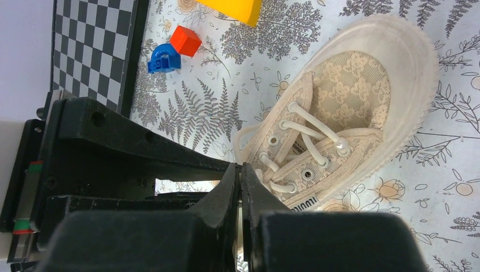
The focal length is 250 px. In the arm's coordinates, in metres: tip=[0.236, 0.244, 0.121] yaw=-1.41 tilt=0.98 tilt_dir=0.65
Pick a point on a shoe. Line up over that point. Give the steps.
Shoe: pixel (344, 119)
Going straight down, the gripper lands at: (280, 158)
Error right in the picture ≈ 0.040 m
Error up in the picture ≈ 0.030 m
Picture right, in the arm's axes = (cos(yaw), sin(yaw)) = (cos(-1.41), sin(-1.41)) = (0.160, -0.987)
Picture up, in the arm's axes = (-sin(yaw), cos(yaw)) = (0.987, 0.160)
Move = error right × picture right + error up × picture up = 0.040 × (0.160, -0.987) + 0.030 × (0.987, 0.160) = (0.036, -0.035) m
New position = tip + move = (0.236, 0.244) + (0.036, -0.035) = (0.272, 0.209) m
Distance to move = √(0.036² + (-0.035)²) = 0.050 m
Lined up already (within 0.02 m)? 0.050 ≥ 0.02, so no
